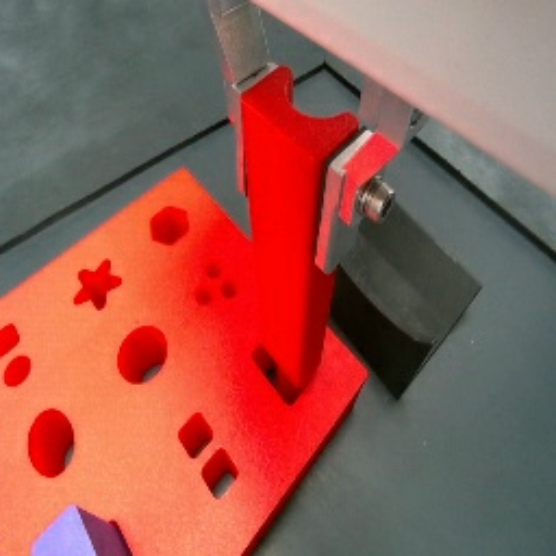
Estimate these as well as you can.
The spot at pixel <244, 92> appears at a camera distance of 13 centimeters.
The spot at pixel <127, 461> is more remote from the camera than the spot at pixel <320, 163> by 10 centimeters.
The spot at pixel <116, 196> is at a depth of 39 centimeters.
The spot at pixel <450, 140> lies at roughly 41 centimeters from the camera.
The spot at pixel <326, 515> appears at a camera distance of 25 centimeters.
